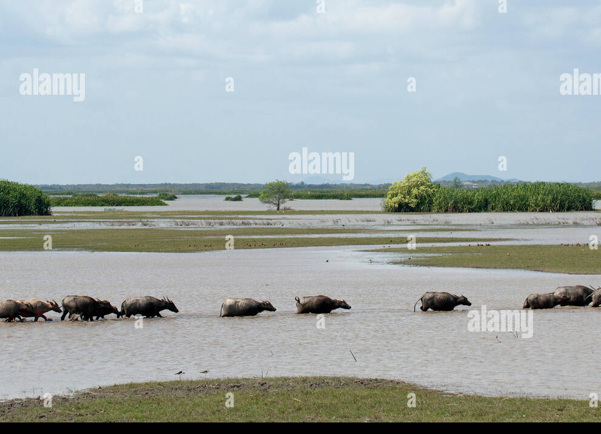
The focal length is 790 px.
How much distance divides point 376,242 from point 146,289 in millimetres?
25689

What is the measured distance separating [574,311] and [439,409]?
1223 cm

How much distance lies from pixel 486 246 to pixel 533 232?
18.1 metres

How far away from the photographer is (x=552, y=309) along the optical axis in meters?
22.6

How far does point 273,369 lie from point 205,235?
4409 cm

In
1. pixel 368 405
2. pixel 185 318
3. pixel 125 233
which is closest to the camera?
pixel 368 405

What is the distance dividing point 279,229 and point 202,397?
53.2m

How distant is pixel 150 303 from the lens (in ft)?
72.0

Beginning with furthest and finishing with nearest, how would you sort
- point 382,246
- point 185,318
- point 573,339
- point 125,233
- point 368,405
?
point 125,233 > point 382,246 > point 185,318 > point 573,339 > point 368,405

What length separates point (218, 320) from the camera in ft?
70.5

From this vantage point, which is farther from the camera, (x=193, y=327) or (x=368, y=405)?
(x=193, y=327)

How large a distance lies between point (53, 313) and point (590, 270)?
20910 mm

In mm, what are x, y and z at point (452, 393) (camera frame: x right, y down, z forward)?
(2479, 2862, 12893)

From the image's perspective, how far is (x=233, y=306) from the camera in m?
21.9

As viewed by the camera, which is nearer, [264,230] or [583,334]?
[583,334]

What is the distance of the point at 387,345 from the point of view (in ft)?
58.1

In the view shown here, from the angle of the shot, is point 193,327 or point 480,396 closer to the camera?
point 480,396

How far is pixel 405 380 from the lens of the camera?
1401 cm

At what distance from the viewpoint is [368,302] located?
24594 millimetres

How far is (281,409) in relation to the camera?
1197 centimetres

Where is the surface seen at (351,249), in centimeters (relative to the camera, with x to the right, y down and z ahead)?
(297, 190, 4599)

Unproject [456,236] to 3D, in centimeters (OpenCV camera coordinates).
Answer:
(1125, 140, 5657)
